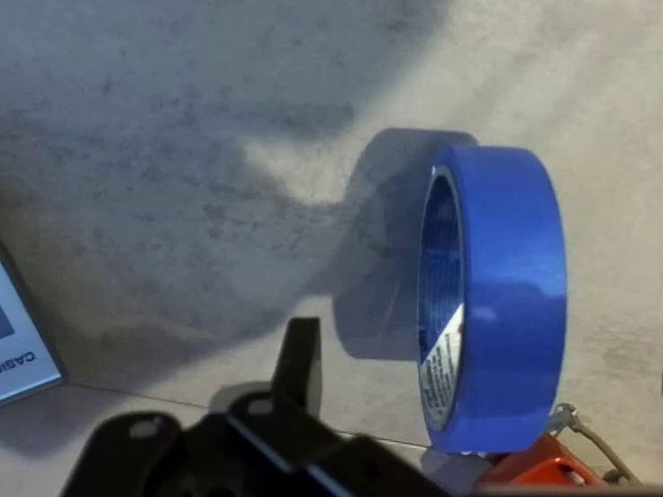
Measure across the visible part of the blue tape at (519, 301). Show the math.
Physical size ≈ 8.7 cm
Opposite edges: (492, 147), (492, 455)
Size in the image = 455 - 147 = 308 px
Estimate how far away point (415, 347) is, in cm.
27.2
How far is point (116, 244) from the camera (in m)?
0.247
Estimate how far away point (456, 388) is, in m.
0.174
